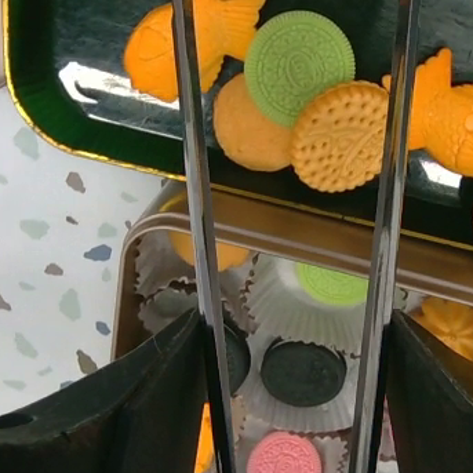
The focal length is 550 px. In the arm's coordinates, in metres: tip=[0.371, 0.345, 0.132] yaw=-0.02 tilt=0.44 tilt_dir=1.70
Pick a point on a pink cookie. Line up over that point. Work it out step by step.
Pink cookie: pixel (284, 469)
Going straight down, the gripper lands at: (313, 205)
Offset right in the picture: about -0.015 m
Offset up in the picture: about -0.166 m
Picture right, in the arm's axes = (cos(yaw), sin(yaw)) = (cos(-0.02), sin(-0.02)) = (1.000, -0.020)
Picture up, in the arm's axes = (-sin(yaw), cos(yaw)) = (0.020, 1.000)
Move = offset right * picture right + offset up * picture up = -0.015 * (1.000, -0.020) + (-0.166) * (0.020, 1.000) = (-0.018, -0.166) m
New position = tip + move = (0.371, 0.345) + (-0.018, -0.166) = (0.353, 0.179) m
Distance to move = sqrt((-0.018)^2 + (-0.166)^2) = 0.167 m
Lined up before the move (within 0.02 m)? 0.167 >= 0.02, so no
